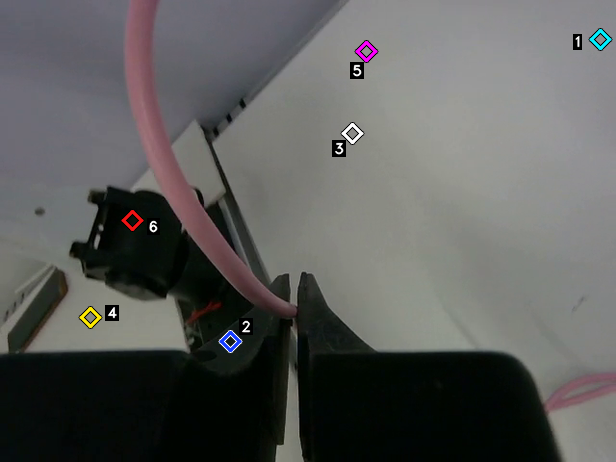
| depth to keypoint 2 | 8.3 cm |
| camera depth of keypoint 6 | 31.0 cm |
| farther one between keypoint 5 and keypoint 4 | keypoint 4 |
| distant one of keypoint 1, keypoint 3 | keypoint 3 |
